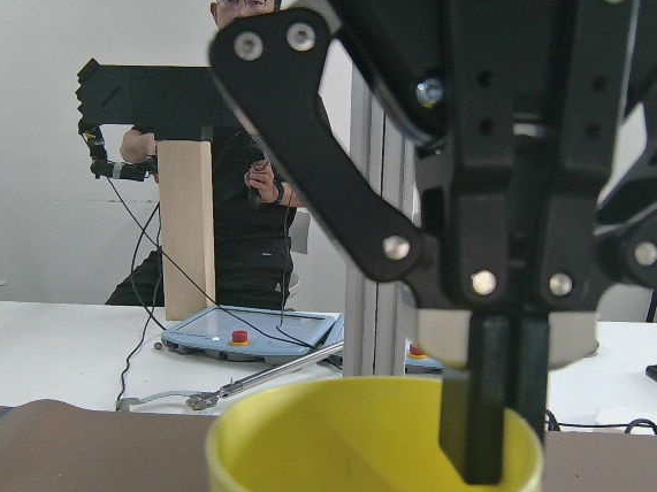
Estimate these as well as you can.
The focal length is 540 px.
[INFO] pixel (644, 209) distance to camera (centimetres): 13.4
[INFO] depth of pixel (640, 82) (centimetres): 12.1
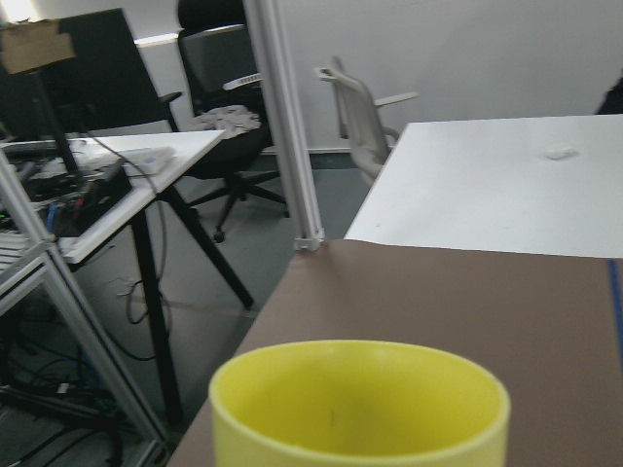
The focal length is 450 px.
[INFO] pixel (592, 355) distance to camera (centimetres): 45.1
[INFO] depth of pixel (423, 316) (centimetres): 54.8
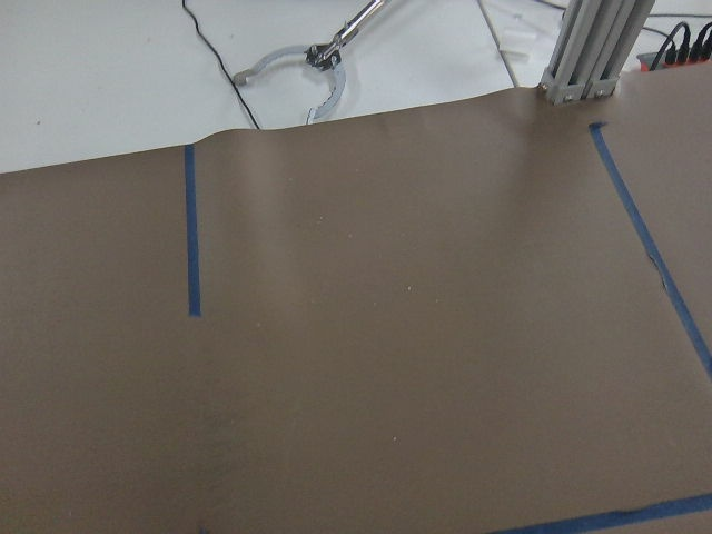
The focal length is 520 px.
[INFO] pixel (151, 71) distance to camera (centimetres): 71.7
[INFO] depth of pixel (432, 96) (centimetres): 67.1
